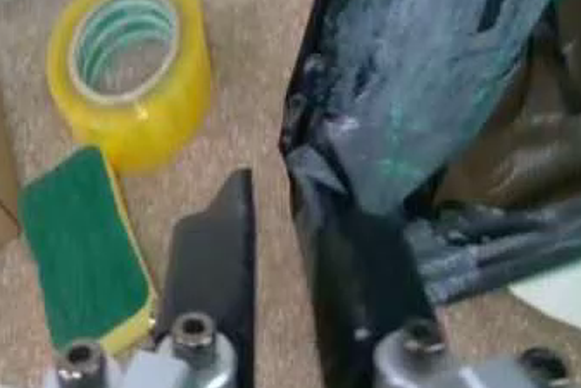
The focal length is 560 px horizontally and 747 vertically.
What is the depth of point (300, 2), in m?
0.462
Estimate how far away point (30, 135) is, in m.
0.454
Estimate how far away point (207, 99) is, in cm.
43.1
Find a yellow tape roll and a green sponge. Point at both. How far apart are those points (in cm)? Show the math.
Yellow tape roll: at (140, 126), depth ≈ 40.0 cm
Green sponge: at (97, 290), depth ≈ 36.9 cm
Difference in the image plane ≈ 8.8 cm
Depth difference = 40.0 - 36.9 = 3.1 cm
Straight-line distance = sqrt(difference in the image plane^2 + depth difference^2) = sqrt(8.8^2 + 3.1^2) = 9.3 cm
